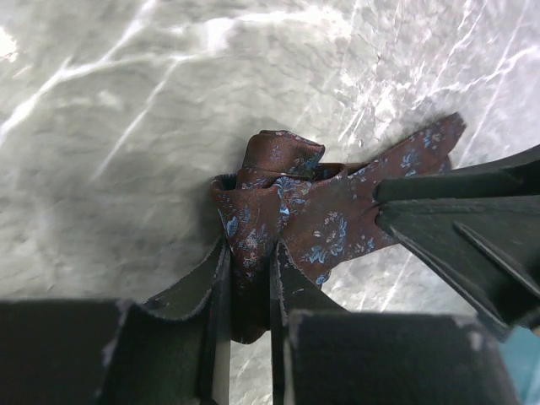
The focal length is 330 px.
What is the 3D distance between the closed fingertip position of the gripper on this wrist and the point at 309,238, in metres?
0.028

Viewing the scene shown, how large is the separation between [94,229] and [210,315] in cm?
8.2

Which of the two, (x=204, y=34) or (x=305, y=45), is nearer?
(x=204, y=34)

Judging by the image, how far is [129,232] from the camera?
0.139m

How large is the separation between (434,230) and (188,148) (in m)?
0.124

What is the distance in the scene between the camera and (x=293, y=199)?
0.138 metres

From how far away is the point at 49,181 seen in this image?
0.117 m

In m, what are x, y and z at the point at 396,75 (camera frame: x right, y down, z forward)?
(0.091, -0.092, 0.234)

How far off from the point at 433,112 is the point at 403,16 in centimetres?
8.8

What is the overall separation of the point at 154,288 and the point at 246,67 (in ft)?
0.369

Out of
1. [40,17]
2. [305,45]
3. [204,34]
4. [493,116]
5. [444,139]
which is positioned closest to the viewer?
[40,17]

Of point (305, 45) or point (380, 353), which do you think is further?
point (305, 45)

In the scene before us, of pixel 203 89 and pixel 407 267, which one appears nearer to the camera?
pixel 203 89

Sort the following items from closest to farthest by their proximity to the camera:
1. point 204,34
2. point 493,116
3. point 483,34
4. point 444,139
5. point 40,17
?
point 40,17 < point 204,34 < point 444,139 < point 483,34 < point 493,116

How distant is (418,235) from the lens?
163 millimetres

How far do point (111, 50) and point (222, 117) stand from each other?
5.2cm

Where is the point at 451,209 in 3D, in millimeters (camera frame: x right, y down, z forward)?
(86, 2, 153)

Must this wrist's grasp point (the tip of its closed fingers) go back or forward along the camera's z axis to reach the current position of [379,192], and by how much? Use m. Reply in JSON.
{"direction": "forward", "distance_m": 0.045}

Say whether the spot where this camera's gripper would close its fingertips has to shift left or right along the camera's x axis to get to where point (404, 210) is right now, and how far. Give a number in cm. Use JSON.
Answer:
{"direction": "right", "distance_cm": 7.3}

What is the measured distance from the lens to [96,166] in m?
0.125

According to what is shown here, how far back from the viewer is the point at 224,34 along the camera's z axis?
146mm

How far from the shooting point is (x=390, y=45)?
223 mm

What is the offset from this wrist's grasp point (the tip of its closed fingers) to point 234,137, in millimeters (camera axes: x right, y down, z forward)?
(-11, -51, 12)

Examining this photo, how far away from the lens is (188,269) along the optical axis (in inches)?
6.33

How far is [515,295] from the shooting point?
15.5 centimetres

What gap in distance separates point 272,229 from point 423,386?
10.0cm

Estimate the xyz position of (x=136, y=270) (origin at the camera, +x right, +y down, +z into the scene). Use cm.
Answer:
(-5.8, 2.9, 14.4)
